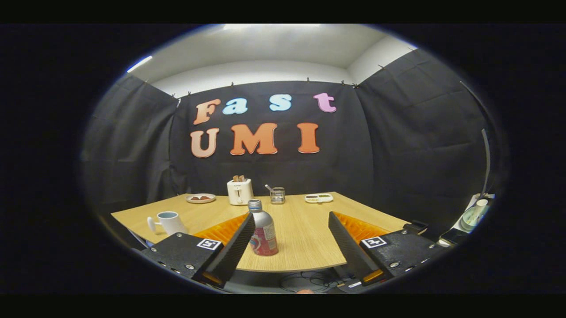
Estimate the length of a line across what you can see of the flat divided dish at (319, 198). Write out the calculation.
Physical size ≈ 16.8 cm
Edge pixels: (304, 198), (333, 198)
Apparent size = 333 − 304 = 29 px
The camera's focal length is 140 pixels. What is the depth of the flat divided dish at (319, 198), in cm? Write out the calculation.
Distance from the camera = focal length × physical size / apparent size = 140 × 16.8 / 29 = 81.1 cm
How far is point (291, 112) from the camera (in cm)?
100.6
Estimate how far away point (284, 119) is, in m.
1.006
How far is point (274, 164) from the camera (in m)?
1.011
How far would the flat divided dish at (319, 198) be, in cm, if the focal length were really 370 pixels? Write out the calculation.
Distance from the camera = focal length × physical size / apparent size = 370 × 16.8 / 29 = 214.3 cm
